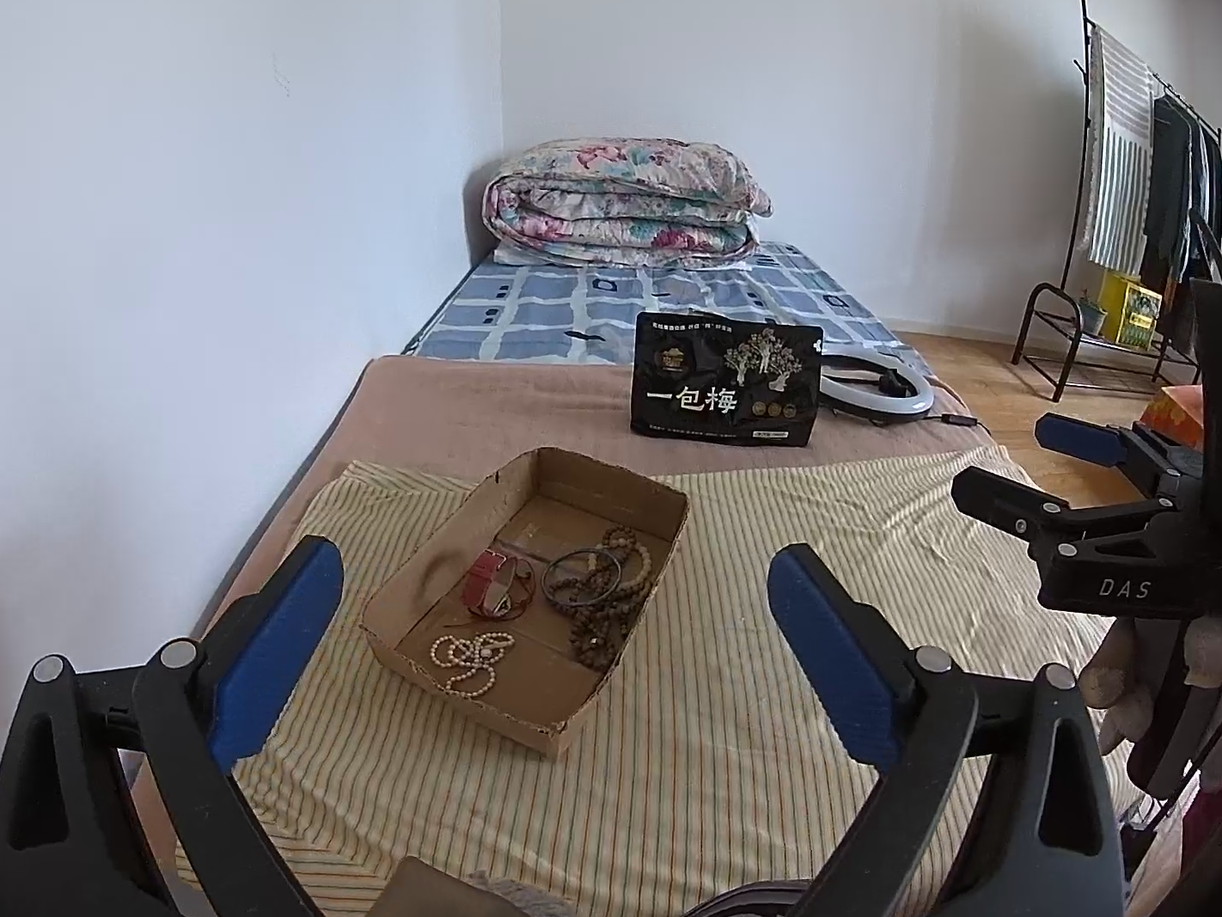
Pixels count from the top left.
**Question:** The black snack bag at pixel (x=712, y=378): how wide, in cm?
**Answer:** 14.9 cm

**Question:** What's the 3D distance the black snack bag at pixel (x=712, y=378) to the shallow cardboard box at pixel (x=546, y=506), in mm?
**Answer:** 257 mm

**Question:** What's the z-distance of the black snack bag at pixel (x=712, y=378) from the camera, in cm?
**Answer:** 62.0 cm

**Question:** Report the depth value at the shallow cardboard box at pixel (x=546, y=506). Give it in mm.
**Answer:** 527 mm

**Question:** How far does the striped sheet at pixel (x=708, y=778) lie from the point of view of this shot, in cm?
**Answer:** 28.3 cm

